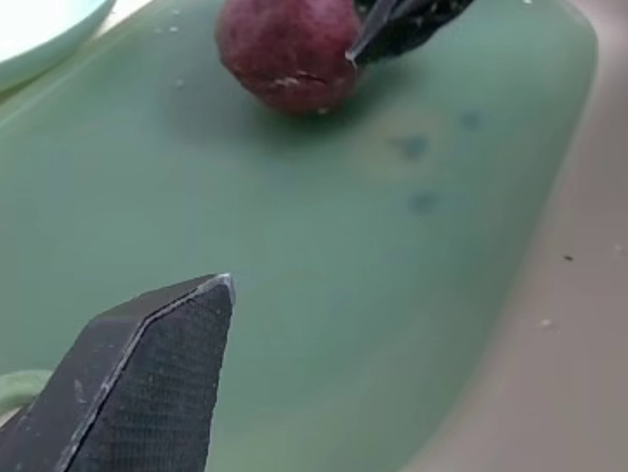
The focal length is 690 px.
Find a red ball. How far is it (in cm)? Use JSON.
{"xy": [287, 28], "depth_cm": 23.5}
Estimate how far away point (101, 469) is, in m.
0.06
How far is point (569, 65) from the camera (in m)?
0.31
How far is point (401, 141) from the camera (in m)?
0.27
